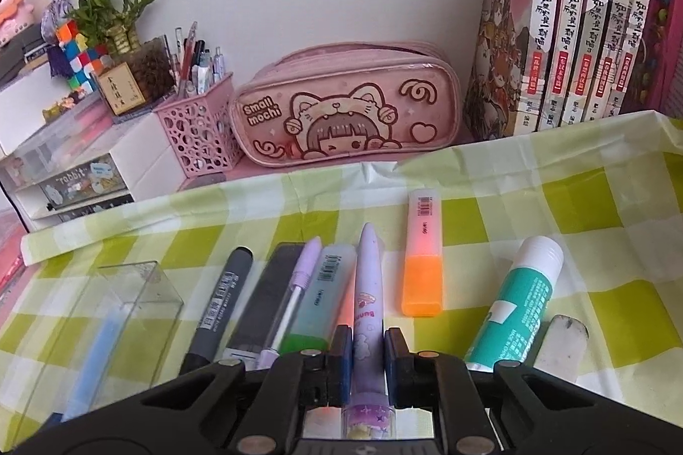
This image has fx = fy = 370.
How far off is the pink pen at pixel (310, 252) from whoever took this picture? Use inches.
Looking through the camera, the pink pen at pixel (310, 252) is about 9.8 inches away.

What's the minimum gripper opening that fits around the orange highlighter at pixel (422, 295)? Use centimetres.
A grasp on the orange highlighter at pixel (422, 295) requires a jaw opening of about 2.3 centimetres.

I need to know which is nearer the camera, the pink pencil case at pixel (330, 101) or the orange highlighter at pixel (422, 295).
Looking at the pink pencil case at pixel (330, 101) and the orange highlighter at pixel (422, 295), what sits nearer the lens is the orange highlighter.

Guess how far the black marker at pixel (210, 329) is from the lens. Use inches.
Measured from the camera, the black marker at pixel (210, 329) is 8.4 inches away.

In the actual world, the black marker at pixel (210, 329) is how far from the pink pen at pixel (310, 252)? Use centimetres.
Taking depth into account, the black marker at pixel (210, 329) and the pink pen at pixel (310, 252) are 8.3 centimetres apart.

